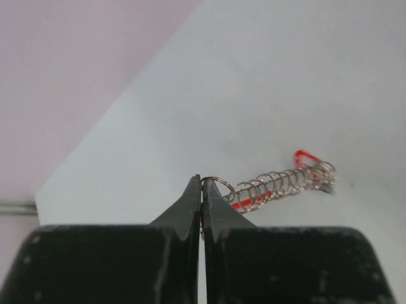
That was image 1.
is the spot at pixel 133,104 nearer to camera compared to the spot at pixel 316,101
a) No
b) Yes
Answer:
a)
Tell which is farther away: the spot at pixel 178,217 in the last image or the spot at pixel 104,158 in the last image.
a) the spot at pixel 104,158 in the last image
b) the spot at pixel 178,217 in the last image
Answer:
a)
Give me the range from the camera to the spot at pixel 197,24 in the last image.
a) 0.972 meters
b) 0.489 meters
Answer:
b)
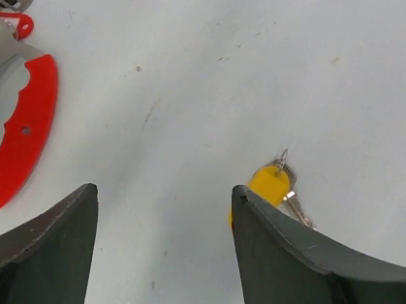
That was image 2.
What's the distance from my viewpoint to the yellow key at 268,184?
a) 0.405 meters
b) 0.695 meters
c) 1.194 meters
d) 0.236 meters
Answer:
d)
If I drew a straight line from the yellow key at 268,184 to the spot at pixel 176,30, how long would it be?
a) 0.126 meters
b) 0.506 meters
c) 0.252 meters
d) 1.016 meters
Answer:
a)
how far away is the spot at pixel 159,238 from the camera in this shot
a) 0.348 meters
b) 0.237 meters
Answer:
b)
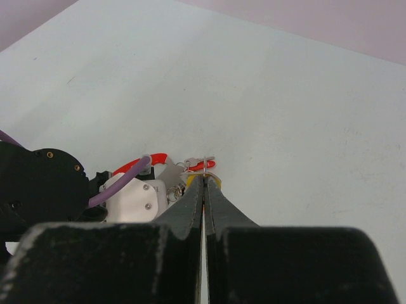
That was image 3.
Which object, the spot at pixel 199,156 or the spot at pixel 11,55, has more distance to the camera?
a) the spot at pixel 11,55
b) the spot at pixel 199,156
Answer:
a)
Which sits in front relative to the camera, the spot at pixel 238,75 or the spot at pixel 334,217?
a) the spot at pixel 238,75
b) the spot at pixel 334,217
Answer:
b)
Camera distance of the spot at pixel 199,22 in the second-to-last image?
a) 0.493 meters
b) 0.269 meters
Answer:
b)
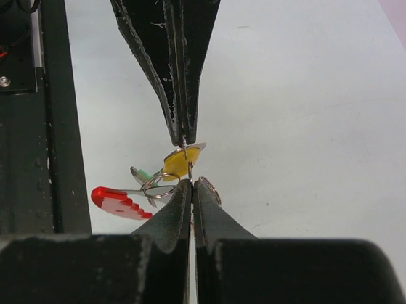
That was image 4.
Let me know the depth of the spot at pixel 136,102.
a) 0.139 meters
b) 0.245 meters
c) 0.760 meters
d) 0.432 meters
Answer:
d)
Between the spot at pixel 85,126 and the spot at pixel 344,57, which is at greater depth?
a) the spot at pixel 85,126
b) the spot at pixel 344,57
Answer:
b)
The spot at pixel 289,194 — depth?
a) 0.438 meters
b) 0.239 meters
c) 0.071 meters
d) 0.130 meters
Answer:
a)
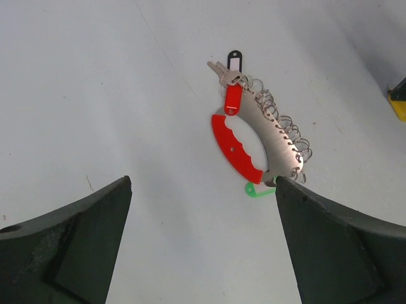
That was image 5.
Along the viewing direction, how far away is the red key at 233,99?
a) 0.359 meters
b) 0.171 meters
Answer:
a)
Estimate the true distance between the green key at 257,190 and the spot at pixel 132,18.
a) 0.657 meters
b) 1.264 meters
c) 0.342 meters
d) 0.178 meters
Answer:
c)
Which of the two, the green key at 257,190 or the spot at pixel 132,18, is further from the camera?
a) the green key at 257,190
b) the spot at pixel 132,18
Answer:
b)
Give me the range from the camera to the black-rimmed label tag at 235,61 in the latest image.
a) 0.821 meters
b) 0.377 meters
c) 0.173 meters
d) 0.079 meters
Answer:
b)
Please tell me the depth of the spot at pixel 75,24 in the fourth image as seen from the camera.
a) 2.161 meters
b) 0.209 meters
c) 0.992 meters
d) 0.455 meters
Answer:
d)
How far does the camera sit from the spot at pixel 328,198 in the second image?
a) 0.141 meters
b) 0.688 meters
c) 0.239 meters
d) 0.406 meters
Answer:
c)
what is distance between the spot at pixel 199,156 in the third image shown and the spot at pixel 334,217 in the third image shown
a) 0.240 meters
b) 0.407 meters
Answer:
a)
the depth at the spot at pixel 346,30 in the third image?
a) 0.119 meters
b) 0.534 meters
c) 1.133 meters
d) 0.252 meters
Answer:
b)
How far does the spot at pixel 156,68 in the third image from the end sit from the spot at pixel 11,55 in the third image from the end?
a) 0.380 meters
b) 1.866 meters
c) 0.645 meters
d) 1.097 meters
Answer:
a)
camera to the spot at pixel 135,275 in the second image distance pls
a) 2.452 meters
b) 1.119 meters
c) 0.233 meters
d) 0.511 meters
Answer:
c)
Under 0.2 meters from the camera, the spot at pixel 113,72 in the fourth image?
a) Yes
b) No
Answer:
b)
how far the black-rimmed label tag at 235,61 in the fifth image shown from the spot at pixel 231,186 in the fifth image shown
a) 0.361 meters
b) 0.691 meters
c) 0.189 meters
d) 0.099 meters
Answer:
c)
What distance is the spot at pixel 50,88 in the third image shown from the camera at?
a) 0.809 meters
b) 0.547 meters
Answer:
b)
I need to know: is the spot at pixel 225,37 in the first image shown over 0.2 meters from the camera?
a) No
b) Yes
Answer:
b)
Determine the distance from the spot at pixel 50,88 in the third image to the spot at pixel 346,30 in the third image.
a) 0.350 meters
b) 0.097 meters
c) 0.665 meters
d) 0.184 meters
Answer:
c)
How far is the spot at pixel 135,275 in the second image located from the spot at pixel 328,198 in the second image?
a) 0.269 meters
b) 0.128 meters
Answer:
b)
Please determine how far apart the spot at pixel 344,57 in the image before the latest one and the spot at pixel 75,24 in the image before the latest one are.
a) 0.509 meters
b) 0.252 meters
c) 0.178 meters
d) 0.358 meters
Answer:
a)
